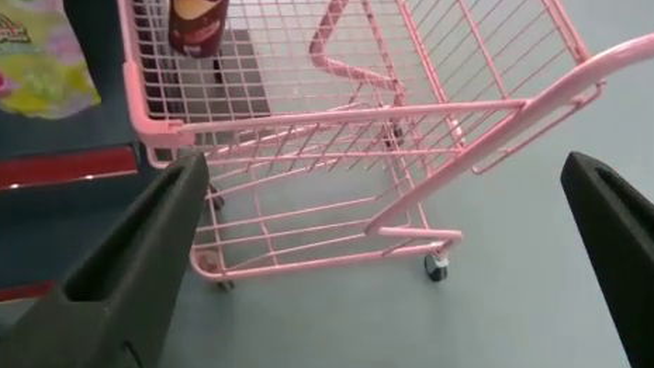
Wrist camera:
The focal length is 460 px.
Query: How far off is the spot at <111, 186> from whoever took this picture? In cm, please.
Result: Estimated at 99.8 centimetres.
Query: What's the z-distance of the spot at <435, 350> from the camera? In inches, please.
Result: Looks like 43.9 inches.
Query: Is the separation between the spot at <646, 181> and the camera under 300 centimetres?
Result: Yes
